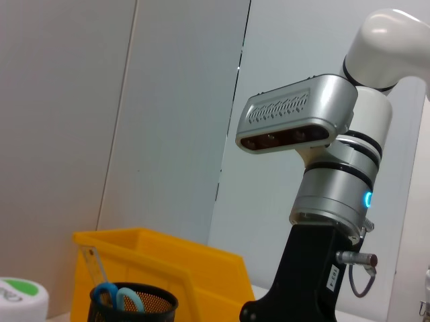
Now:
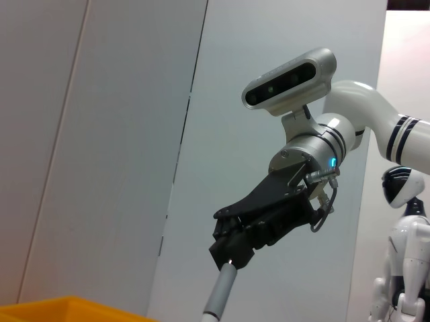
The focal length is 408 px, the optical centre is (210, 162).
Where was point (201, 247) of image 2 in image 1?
[255, 192]
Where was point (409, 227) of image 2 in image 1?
out of view
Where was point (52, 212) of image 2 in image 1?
[121, 154]
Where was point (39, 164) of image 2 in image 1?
[108, 110]
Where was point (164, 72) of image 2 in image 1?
[217, 23]
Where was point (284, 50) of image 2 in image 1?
out of view
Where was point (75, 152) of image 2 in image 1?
[138, 101]
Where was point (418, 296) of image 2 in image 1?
out of view
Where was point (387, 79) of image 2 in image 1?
out of view
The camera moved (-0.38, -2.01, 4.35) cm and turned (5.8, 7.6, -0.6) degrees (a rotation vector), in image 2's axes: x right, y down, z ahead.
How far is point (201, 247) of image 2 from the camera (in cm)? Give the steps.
Same point in image 1: (255, 192)
Lens distortion: small
Without the rotation = (255, 192) rotated by (-5.8, -7.6, 0.6) degrees = (200, 234)
Disparity in y = 234 - 247 = -13 px
Pixels from centre = 234 - 162 = 72 px
Depth = (focal length * move down - pixels from centre * move ahead) / disparity = (408 * (-2.01) - 72 * 4.35) / (-13) = (-820.08 - 313.2) / (-13) = -1133.28 / (-13) = 87.2 cm
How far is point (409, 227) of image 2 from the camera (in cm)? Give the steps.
Same point in image 1: out of view, so can't triangulate
Depth: about 186.7 cm
